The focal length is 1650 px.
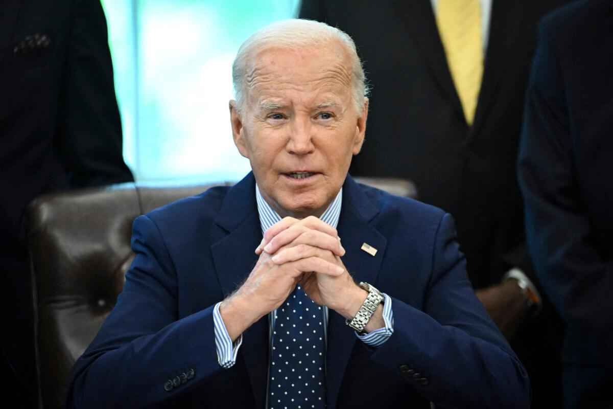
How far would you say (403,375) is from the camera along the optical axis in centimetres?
362

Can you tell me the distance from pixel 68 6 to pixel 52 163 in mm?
498

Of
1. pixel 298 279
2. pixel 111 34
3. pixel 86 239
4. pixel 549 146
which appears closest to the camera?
pixel 298 279

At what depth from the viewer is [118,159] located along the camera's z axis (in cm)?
533

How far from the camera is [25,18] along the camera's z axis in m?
5.13

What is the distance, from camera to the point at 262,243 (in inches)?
147

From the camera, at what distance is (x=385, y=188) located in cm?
489

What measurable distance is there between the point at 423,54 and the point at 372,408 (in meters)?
2.20

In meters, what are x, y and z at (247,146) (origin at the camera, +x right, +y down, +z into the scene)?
(-0.15, -0.14, 4.10)

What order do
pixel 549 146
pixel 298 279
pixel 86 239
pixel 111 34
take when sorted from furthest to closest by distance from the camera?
pixel 111 34 > pixel 549 146 > pixel 86 239 > pixel 298 279

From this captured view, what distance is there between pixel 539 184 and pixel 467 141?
0.62 m

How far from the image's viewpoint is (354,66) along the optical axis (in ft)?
13.4

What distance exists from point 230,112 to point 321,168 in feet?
1.38

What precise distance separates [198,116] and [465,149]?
6.03 feet

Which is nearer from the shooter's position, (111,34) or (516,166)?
(516,166)

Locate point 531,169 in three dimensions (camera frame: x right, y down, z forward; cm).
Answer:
(74, -11, 544)

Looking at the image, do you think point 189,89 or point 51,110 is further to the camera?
point 189,89

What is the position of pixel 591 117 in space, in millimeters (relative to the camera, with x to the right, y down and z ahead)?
(927, -283, 5355)

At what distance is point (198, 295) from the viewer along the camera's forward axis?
4.08 meters

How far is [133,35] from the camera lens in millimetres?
7238

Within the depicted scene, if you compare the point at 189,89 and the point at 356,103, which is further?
the point at 189,89

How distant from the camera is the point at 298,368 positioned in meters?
3.92

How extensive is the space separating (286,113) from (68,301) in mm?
887
